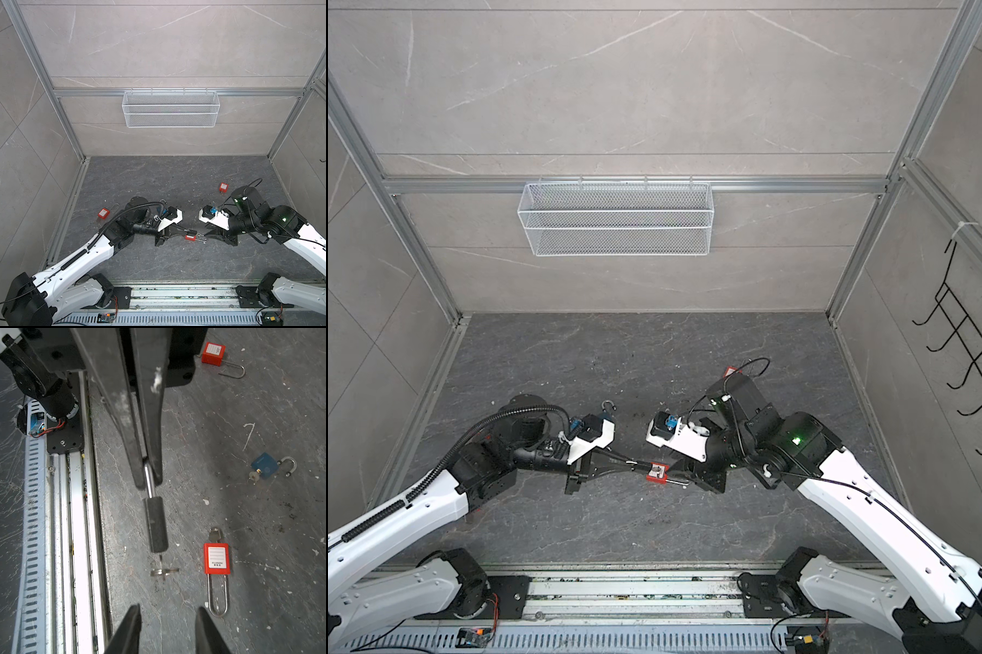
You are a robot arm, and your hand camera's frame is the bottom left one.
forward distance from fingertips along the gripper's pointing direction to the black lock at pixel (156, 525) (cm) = 2.7
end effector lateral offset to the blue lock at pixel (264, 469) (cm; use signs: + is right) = 18.4
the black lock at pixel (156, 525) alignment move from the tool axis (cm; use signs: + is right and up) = -0.4, 3.0
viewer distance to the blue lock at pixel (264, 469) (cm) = 36.5
